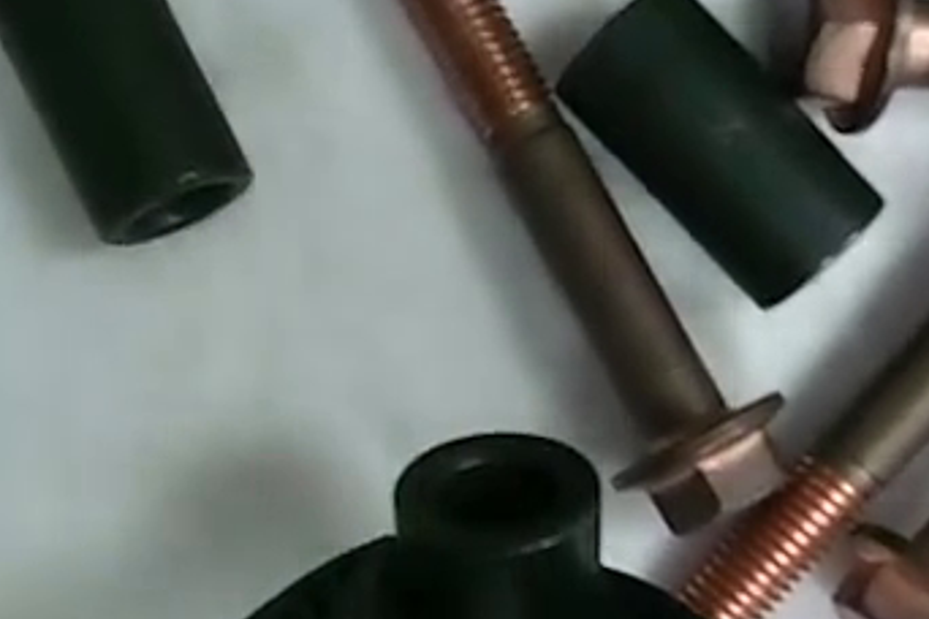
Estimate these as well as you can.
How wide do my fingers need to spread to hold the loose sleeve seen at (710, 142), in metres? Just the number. 0.017
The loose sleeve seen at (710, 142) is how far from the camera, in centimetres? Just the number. 13.3
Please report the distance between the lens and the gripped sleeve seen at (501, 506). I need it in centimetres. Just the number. 12.5
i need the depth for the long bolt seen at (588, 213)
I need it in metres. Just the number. 0.139
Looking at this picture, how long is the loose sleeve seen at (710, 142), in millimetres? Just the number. 35
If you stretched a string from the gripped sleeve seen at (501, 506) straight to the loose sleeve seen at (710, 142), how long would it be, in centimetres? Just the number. 4.6
